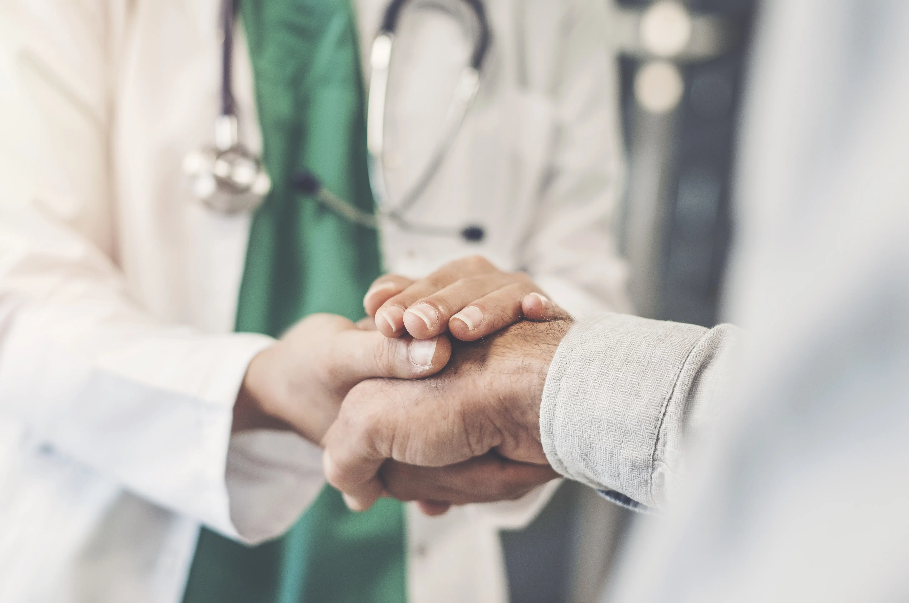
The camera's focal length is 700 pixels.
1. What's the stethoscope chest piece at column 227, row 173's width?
Best guess: 5.2 cm.
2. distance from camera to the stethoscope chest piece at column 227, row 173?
51.1 cm or so.
